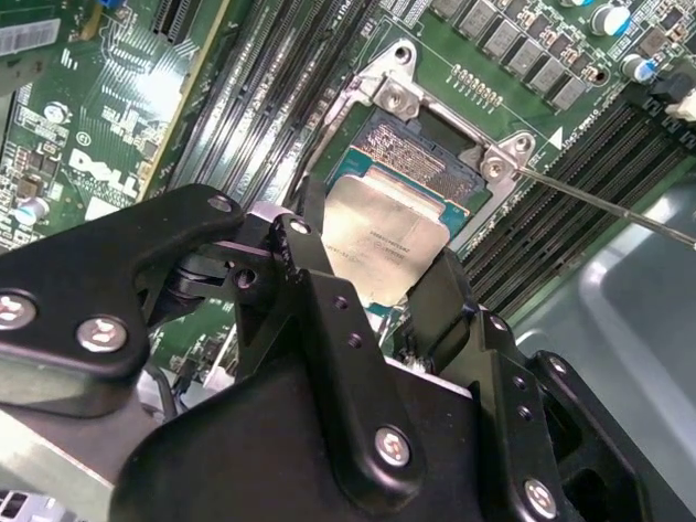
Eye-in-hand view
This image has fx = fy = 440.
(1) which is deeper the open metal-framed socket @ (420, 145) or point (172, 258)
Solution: the open metal-framed socket @ (420, 145)
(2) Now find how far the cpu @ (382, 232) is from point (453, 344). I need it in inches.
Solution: 1.7 in
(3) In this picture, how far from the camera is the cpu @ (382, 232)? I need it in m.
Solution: 0.144 m
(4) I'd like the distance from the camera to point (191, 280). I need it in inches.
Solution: 3.9 in
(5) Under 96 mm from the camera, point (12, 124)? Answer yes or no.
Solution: no
